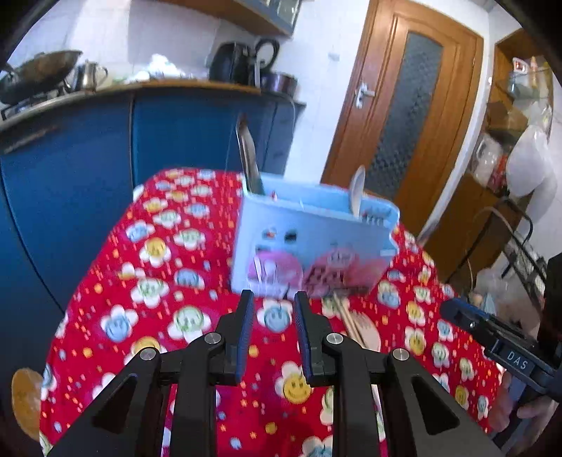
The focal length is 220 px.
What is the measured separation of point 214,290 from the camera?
221 mm

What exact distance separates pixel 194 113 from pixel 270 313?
68.5 cm

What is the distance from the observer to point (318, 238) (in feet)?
0.629

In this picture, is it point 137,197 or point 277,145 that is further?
point 277,145

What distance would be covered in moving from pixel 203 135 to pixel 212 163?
149 mm

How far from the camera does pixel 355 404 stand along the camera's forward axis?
47 millimetres

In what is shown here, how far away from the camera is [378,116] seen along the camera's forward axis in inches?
44.65

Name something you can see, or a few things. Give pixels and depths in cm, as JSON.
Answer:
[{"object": "box", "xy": [309, 246], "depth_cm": 19.5}, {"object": "fork", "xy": [365, 334], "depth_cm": 20.4}]

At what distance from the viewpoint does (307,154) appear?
150.8cm

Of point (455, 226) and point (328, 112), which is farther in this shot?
point (328, 112)

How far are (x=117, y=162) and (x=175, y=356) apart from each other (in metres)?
0.590

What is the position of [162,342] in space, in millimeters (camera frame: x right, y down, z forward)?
(-101, 91, 159)

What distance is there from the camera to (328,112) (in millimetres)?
1288

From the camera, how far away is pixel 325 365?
6.7 cm

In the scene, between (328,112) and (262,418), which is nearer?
(262,418)

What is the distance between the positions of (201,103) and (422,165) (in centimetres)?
136.9

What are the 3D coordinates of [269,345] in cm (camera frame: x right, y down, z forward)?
(-0.6, 9.7, 18.6)

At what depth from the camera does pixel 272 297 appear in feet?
0.759
